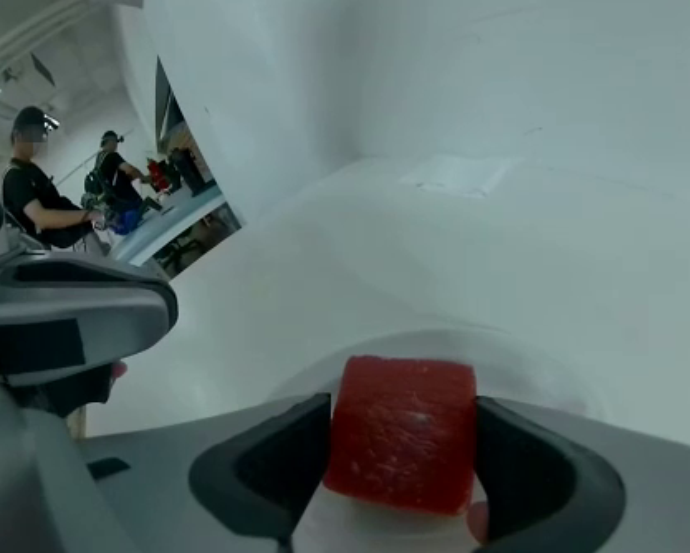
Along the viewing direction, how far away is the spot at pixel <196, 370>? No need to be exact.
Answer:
22 cm
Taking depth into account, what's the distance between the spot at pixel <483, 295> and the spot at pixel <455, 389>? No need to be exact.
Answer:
10 cm
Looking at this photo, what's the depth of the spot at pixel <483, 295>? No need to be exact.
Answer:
16 cm
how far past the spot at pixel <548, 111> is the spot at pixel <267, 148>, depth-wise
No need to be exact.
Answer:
40 cm
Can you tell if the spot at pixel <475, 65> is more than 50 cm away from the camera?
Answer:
No
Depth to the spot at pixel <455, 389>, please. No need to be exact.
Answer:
9 cm
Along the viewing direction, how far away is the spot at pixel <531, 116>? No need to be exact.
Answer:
21 cm
